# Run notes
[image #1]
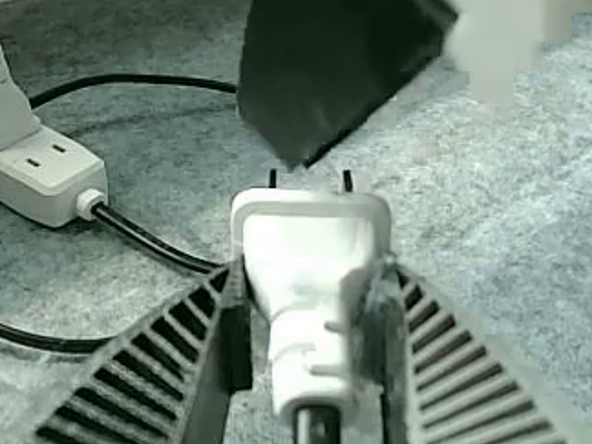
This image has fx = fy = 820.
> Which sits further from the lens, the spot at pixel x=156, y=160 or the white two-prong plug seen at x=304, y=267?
the spot at pixel x=156, y=160
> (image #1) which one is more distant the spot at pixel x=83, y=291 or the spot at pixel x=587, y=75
the spot at pixel x=587, y=75
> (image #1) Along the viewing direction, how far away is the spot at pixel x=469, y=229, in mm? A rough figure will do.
307 millimetres
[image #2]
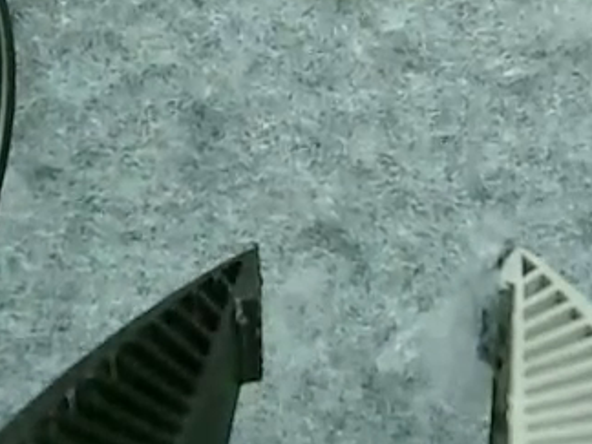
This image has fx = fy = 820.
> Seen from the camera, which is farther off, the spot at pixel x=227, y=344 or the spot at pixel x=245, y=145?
the spot at pixel x=245, y=145
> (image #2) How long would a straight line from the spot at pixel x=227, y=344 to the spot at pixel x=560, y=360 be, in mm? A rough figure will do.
45 millimetres
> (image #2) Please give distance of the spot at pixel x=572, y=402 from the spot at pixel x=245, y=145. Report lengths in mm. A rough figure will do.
79 millimetres
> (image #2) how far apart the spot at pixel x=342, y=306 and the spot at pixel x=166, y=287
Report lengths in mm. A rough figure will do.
33 millimetres
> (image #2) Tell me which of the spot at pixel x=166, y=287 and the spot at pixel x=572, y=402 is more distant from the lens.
the spot at pixel x=166, y=287
